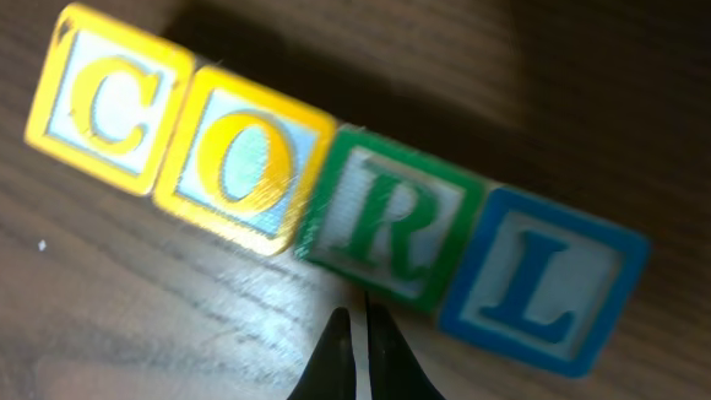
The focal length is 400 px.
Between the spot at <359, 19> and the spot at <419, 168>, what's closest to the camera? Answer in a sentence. Weighing the spot at <359, 19> against the spot at <419, 168> for camera distance, the nearer is the spot at <419, 168>.
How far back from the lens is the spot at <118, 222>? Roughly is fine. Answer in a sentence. Seen from the camera, the spot at <118, 222> lies at a depth of 114mm.
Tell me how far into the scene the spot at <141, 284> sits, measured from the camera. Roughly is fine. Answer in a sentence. The camera sees the spot at <141, 284> at a depth of 116mm.
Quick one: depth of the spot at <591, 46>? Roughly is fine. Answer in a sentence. The distance between the lens and the spot at <591, 46> is 97mm.
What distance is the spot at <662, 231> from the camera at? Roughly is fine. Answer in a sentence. From where the picture was taken, the spot at <662, 231> is about 100mm away.
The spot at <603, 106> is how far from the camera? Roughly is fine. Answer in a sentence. The camera is separated from the spot at <603, 106> by 98mm.
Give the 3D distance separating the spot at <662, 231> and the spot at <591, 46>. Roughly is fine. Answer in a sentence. The estimated distance from the spot at <591, 46> to the spot at <662, 231> is 49mm.
